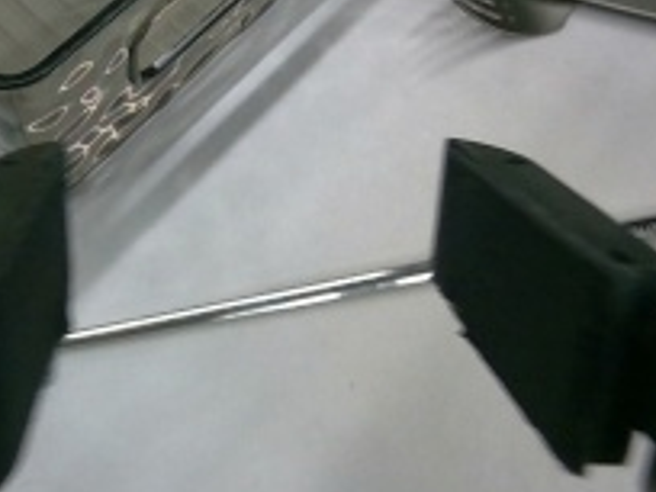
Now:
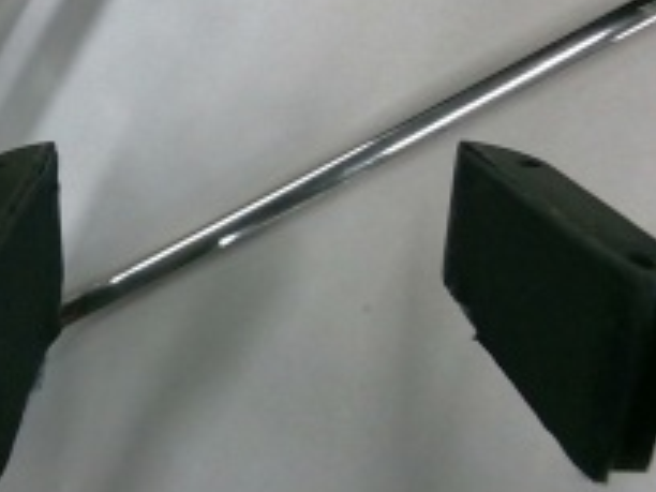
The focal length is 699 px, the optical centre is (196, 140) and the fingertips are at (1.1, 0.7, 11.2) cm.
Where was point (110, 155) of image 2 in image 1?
[210, 237]
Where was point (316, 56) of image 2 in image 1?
[357, 211]
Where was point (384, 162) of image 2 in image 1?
[386, 290]
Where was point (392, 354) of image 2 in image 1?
[364, 422]
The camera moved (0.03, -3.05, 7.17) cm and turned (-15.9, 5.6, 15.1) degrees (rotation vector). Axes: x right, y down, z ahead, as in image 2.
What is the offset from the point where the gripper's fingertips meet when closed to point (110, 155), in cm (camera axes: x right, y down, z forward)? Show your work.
Same point in image 1: (210, 237)
Lens distortion: small
Without the rotation = (210, 237) rotated by (15.9, -5.6, -15.1) degrees = (141, 46)
Parallax in y = 46 - 155 = -109 px
Pixels from centre = 46 - 140 = -94 px
Depth = (focal length * move down - pixels from centre * move ahead) / parallax = (699 * (-3.05) - (-94) * 7.17) / (-109) = (-2131.95 - (-673.98)) / (-109) = -1457.97 / (-109) = 13.4 cm
Right of the camera = (x - centre x) * depth / focal length = (110 - 196) * 13.4 / 699 = -1.6 cm
Down from the camera = (y - centre y) * depth / focal length = (155 - 140) * 13.4 / 699 = 0.3 cm
Offset = (right, down, depth) - fingertips = (-1.6, 0.3, 13.4) - (1.1, 0.7, 11.2) = (-2.7, -0.4, 2.2) cm
Would closing now pinch that exact spot? no
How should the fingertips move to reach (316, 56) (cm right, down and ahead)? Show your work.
Same point in image 1: (357, 211)
Lens distortion: small
Without the rotation = (357, 211) rotated by (15.9, -5.6, -15.1) degrees = (276, -18)
Parallax in y = -18 - 56 = -74 px
Pixels from centre = -18 - 140 = -158 px
Depth = (focal length * move down - pixels from centre * move ahead) / parallax = (699 * (-3.05) - (-158) * 7.17) / (-74) = (-2131.95 - (-1132.86)) / (-74) = -999.09 / (-74) = 13.5 cm
Right of the camera = (x - centre x) * depth / focal length = (316 - 196) * 13.5 / 699 = 2.3 cm
Down from the camera = (y - centre y) * depth / focal length = (56 - 140) * 13.5 / 699 = -1.6 cm
Offset = (right, down, depth) - fingertips = (2.3, -1.6, 13.5) - (1.1, 0.7, 11.2) = (1.2, -2.3, 2.3) cm
Would closing now pinch that exact spot? no
